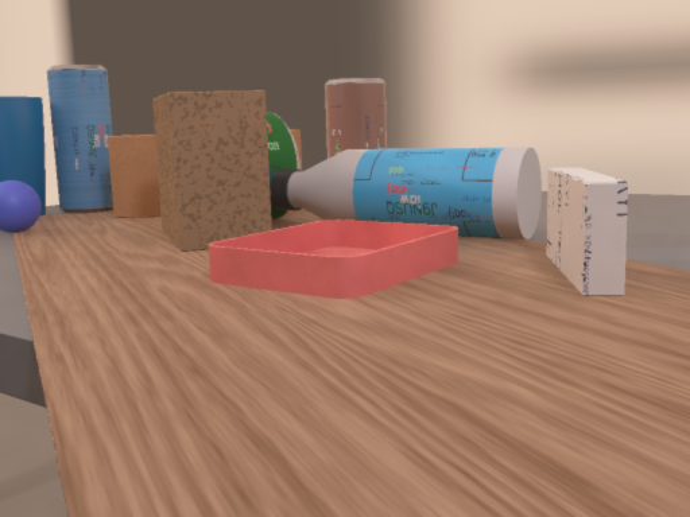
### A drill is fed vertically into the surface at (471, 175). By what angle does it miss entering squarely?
Around 63°.

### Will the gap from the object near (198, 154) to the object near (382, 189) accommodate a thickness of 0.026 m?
Nope.

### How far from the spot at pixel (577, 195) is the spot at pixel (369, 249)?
Around 0.144 m.

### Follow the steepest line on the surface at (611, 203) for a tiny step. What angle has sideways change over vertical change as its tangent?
Around 0°.

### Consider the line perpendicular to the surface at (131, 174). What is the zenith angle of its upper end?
Around 90°.

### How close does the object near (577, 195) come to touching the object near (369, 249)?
Around 0.048 m.

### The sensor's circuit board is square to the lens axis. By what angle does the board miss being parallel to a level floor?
Around 80°.

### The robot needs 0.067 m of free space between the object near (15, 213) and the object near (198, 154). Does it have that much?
Yep.

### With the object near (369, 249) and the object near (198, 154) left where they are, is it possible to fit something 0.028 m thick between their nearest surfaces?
Yep.

